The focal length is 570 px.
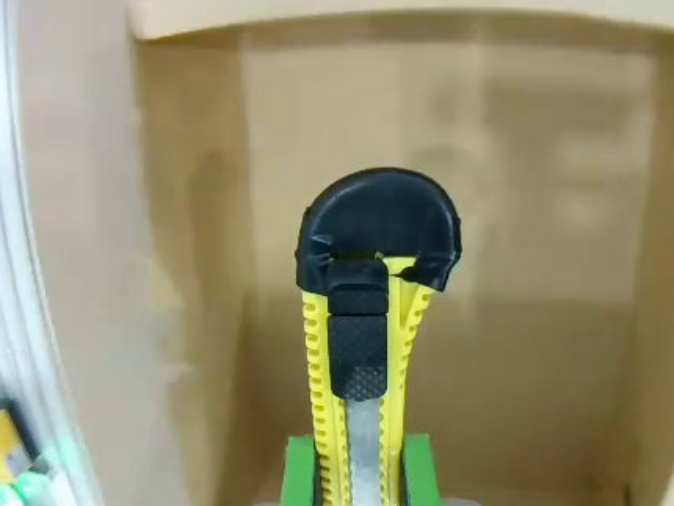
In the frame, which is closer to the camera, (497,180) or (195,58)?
(195,58)

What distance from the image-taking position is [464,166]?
0.235 metres

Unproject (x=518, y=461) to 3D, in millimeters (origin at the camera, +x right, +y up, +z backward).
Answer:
(93, -106, -268)

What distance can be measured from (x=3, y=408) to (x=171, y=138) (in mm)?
491

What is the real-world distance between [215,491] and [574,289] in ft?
0.596

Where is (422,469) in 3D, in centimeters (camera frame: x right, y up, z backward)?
(1.9, -4.9, -12.2)

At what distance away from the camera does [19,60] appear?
0.872ft

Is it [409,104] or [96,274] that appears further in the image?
[96,274]

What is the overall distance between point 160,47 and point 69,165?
0.132 metres

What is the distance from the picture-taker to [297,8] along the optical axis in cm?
14.8

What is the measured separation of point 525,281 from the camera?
0.793 ft

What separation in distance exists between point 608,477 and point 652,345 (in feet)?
0.285

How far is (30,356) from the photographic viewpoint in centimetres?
50.6

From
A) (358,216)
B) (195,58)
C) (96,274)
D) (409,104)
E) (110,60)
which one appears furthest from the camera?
(96,274)

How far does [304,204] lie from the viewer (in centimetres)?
25.6

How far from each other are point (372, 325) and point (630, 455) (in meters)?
0.174

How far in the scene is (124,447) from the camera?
12.90 inches

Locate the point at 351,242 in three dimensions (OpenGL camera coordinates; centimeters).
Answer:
(0.3, 0.2, -11.8)

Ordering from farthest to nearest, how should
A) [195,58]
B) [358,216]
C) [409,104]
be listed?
1. [409,104]
2. [195,58]
3. [358,216]

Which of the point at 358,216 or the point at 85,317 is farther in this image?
the point at 85,317

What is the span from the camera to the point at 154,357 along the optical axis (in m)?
0.197

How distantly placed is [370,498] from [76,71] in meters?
0.247

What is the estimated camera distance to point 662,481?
0.570 ft
